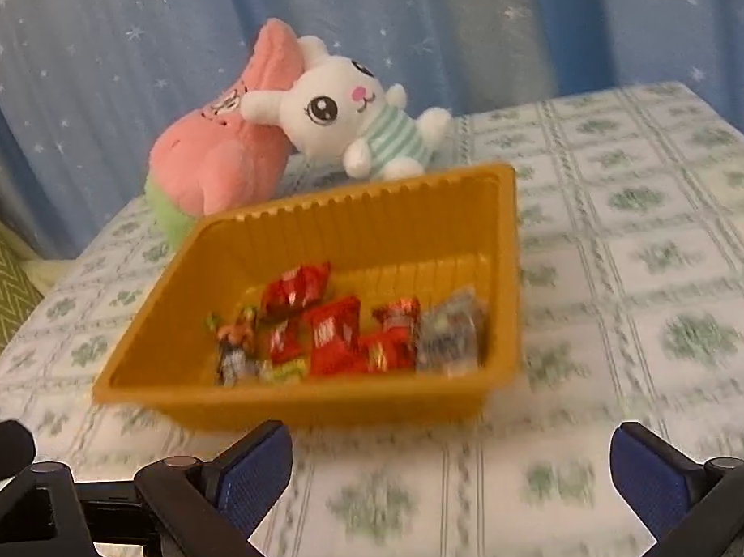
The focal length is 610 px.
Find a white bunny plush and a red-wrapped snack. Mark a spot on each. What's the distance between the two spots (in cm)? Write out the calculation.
White bunny plush: at (338, 114), depth ~ 53.6 cm
Red-wrapped snack: at (301, 286), depth ~ 44.1 cm
Offset across the image ~ 15.8 cm
Depth offset = 53.6 - 44.1 = 9.5 cm
Straight-line distance = sqrt(offset across the image**2 + depth offset**2) = sqrt(15.8**2 + 9.5**2) = 18.4 cm
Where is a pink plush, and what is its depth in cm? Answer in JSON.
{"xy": [211, 162], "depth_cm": 51.2}
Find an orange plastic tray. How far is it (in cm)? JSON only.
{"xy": [433, 235], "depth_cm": 46.0}
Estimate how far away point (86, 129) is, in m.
1.047
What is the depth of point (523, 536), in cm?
27.3
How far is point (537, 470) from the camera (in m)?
0.303
